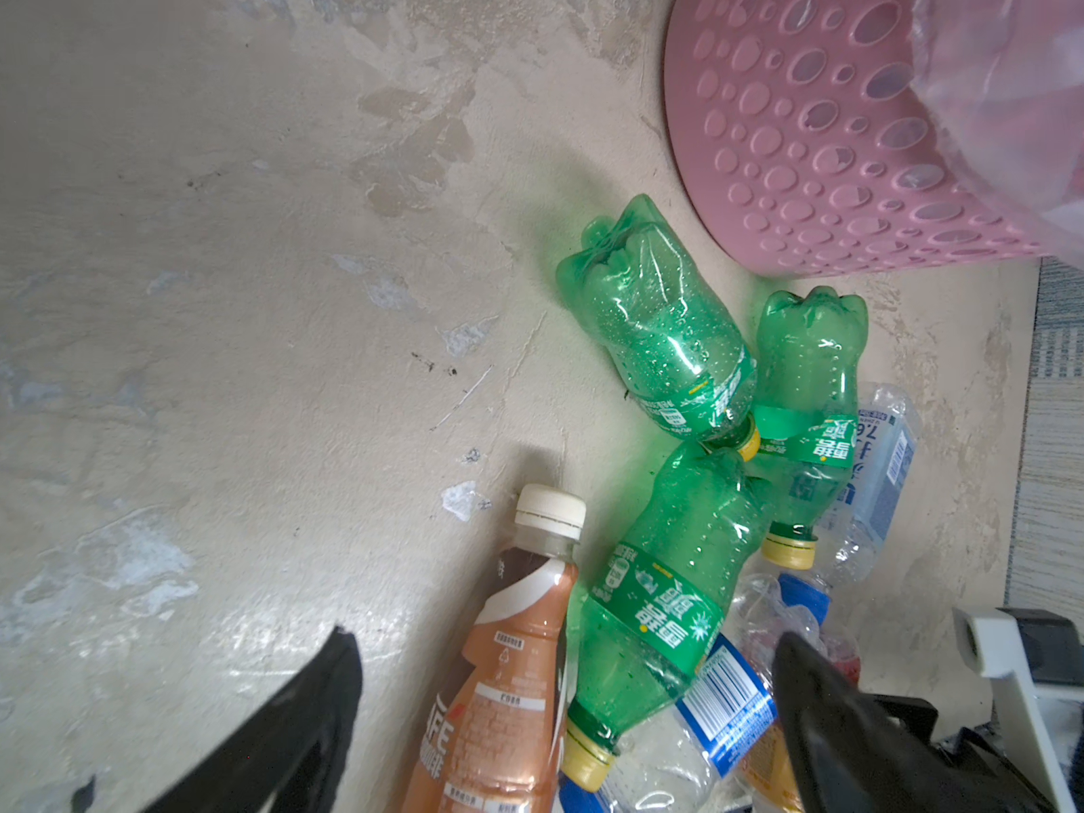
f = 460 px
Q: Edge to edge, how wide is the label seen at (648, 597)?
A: around 3.0 cm
